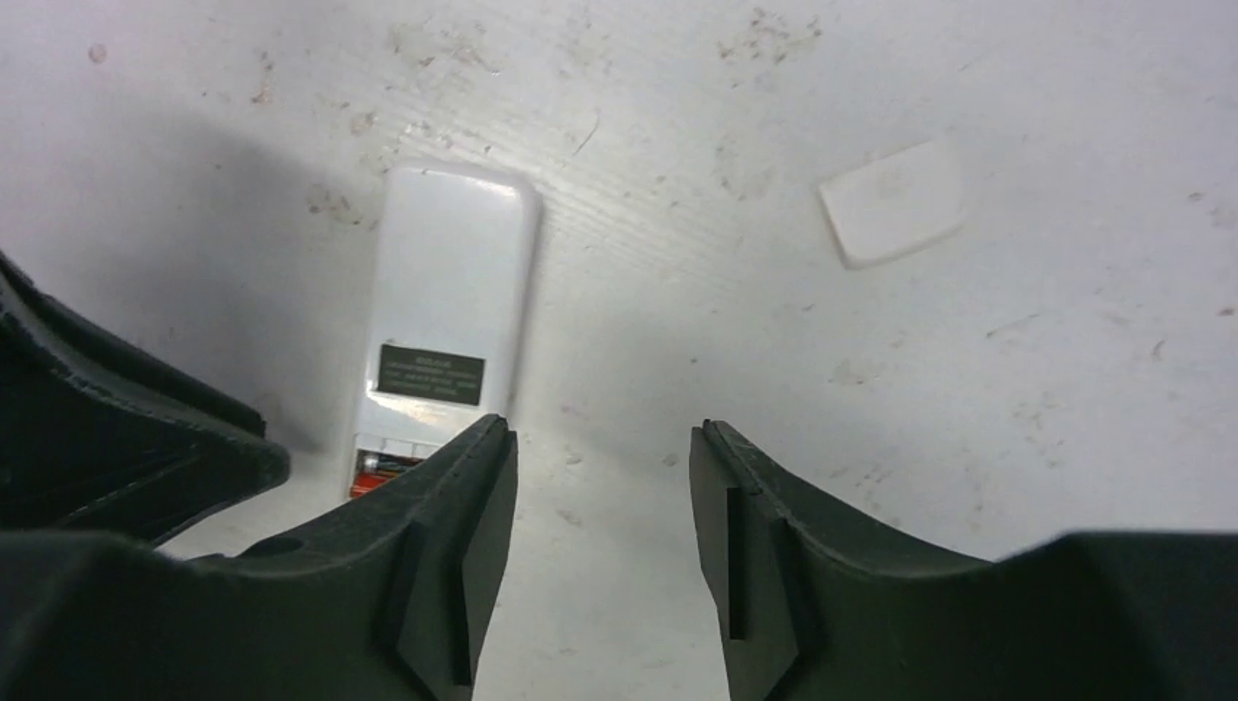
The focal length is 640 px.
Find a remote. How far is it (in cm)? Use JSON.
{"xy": [447, 314], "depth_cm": 22.0}
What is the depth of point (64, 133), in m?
0.232
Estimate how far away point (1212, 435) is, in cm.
24.4
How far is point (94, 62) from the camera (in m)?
0.230
